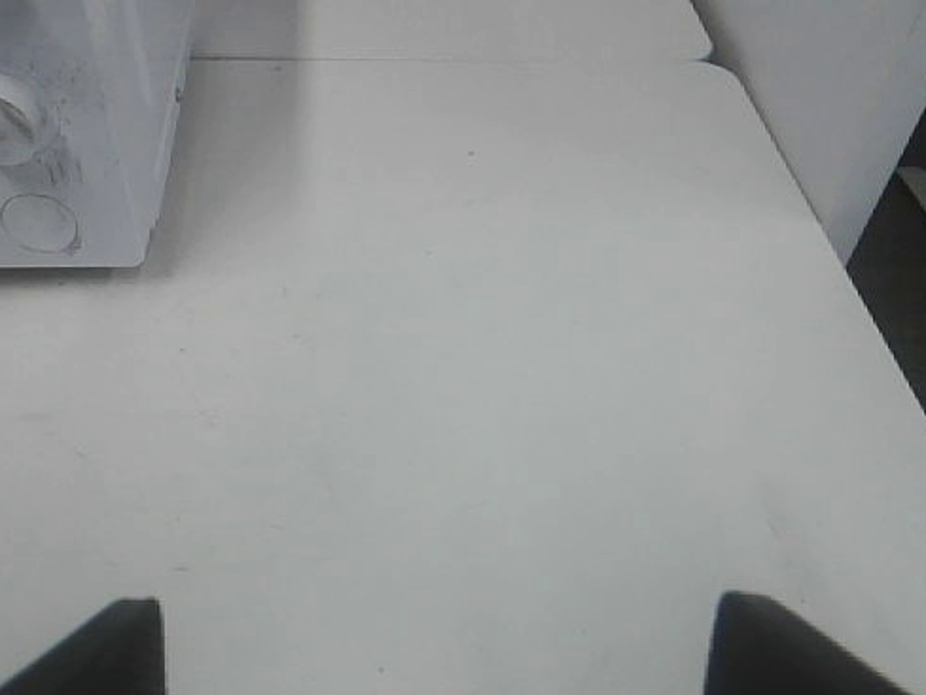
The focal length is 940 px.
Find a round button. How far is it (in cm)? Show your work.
Location: (40, 222)
Opposite edges: (2, 224), (76, 224)
Size in pixels = 76 − 2 = 74 px
Real size ≈ 3.6 cm
Depth = focal length × real size / size in pixels = 940 × 3.6 / 74 = 45.7 cm
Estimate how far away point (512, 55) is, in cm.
69.8
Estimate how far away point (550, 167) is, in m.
0.614
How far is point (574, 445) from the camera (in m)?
0.464
